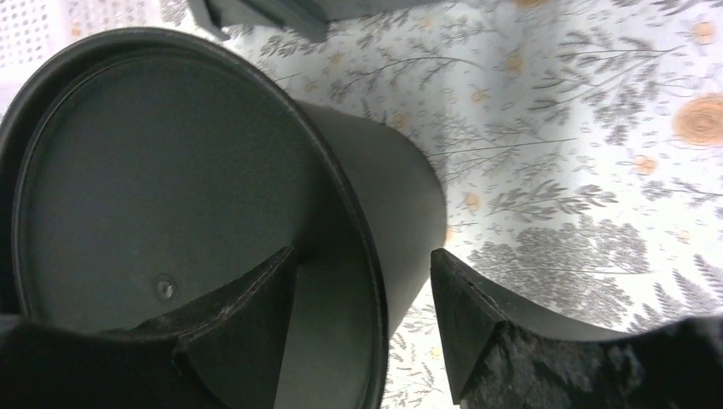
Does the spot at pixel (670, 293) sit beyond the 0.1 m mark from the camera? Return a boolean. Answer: True
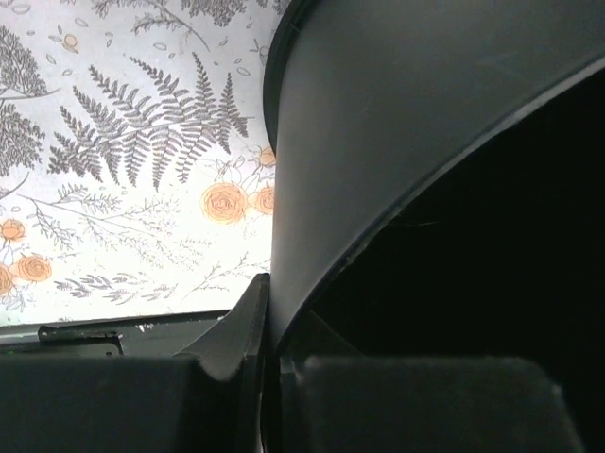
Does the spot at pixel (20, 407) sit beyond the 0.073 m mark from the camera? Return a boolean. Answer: False
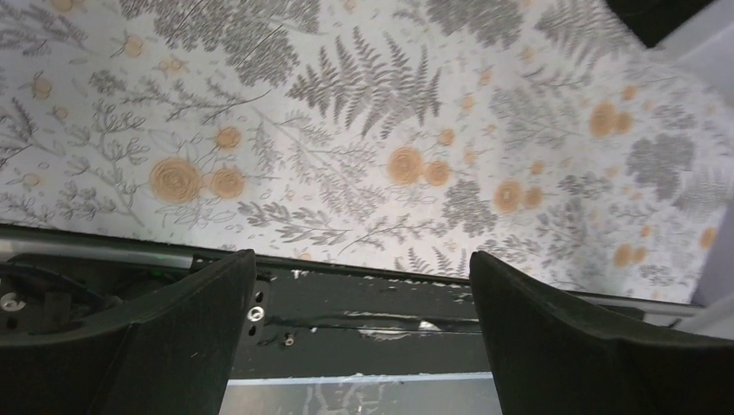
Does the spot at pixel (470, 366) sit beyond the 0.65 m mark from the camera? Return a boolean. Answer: False
